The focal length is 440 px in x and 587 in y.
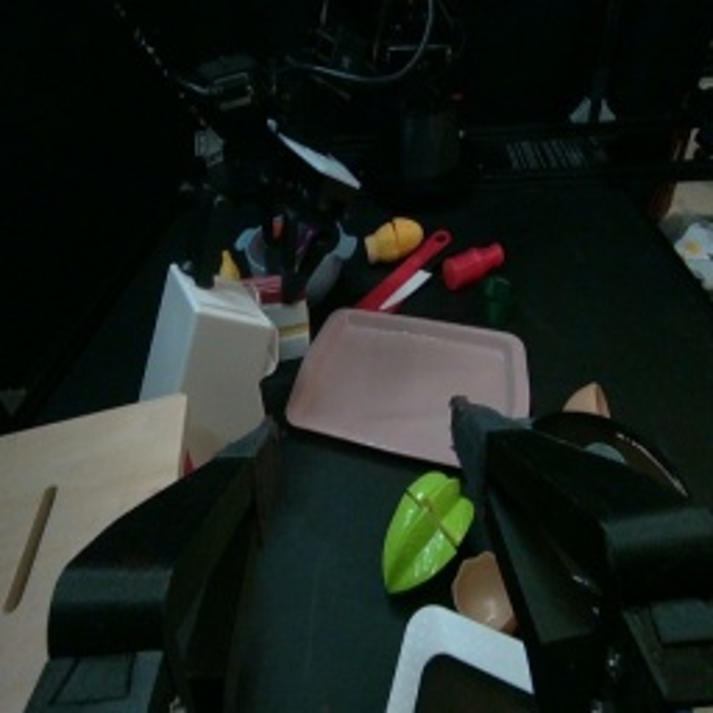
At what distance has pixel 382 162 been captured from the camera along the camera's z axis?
2.375 ft

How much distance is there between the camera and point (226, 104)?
337 mm

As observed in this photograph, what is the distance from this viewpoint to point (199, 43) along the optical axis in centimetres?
77.7

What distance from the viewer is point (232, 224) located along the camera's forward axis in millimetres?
688

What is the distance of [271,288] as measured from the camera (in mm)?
462

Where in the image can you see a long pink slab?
(405, 377)

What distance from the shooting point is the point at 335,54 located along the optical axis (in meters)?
0.384
